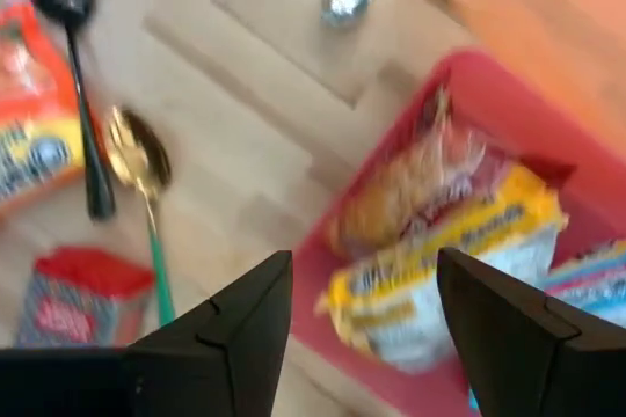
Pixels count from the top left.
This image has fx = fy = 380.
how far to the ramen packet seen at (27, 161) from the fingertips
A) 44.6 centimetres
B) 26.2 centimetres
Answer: B
